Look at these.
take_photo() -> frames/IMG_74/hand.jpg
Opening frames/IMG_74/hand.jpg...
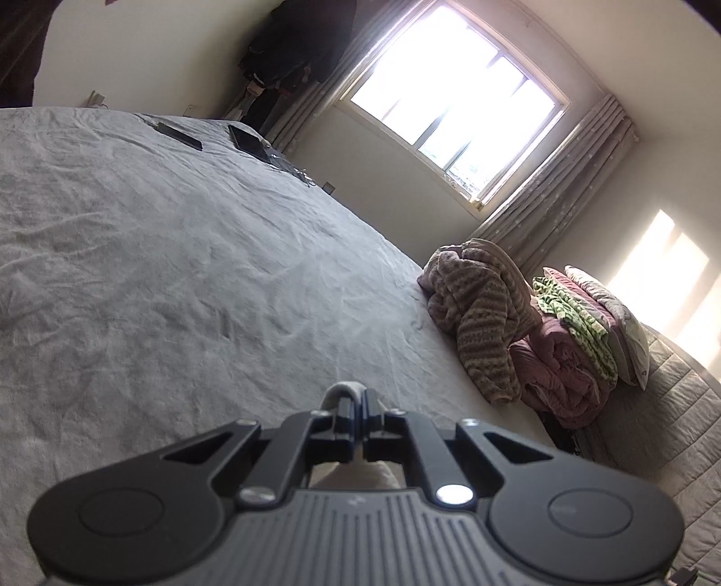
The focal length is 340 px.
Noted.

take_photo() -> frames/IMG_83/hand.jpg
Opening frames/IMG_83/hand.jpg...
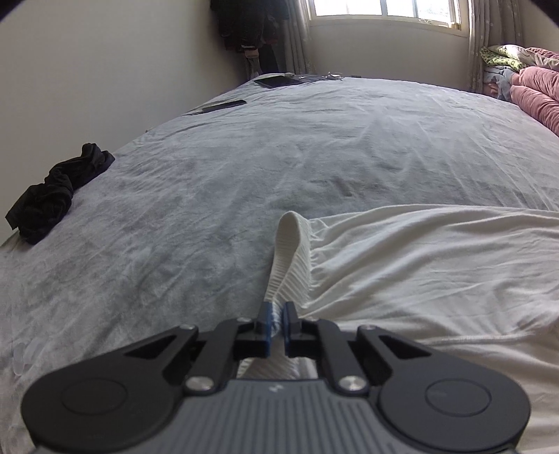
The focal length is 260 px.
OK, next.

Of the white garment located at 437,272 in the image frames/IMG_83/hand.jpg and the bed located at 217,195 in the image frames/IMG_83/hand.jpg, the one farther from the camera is the bed.
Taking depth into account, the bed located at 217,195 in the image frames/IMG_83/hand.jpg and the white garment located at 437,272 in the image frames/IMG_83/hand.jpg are 0.27 meters apart.
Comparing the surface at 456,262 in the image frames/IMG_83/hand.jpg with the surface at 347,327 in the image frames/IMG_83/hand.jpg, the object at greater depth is the surface at 456,262 in the image frames/IMG_83/hand.jpg.
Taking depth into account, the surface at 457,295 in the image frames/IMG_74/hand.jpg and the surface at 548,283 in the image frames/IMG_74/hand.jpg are 0.69 meters apart.
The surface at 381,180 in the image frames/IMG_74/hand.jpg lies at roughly 2.36 meters from the camera.
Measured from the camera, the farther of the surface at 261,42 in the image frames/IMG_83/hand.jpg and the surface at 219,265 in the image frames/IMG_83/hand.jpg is the surface at 261,42 in the image frames/IMG_83/hand.jpg.
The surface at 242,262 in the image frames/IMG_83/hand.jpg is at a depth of 0.23 meters.
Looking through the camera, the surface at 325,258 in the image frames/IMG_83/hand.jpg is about 0.21 meters away.
